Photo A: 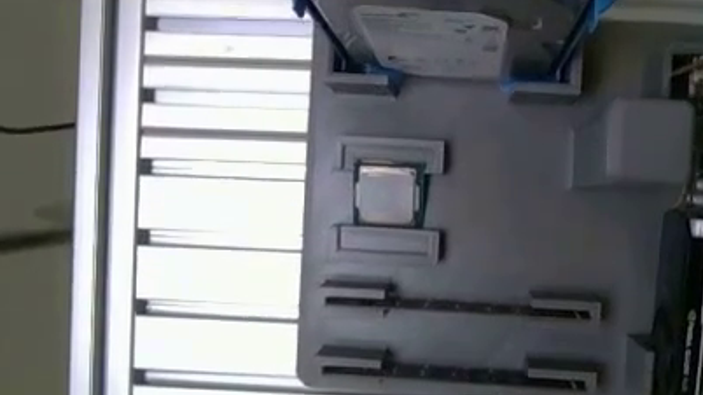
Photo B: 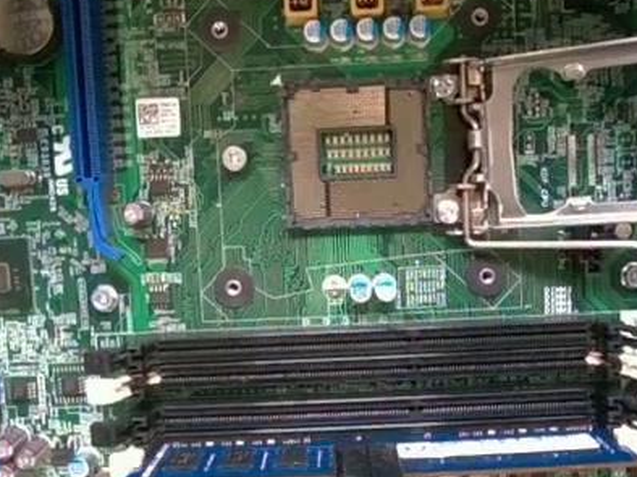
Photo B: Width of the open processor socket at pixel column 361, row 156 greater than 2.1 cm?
yes
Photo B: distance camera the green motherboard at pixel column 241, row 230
That's 18.9 cm.
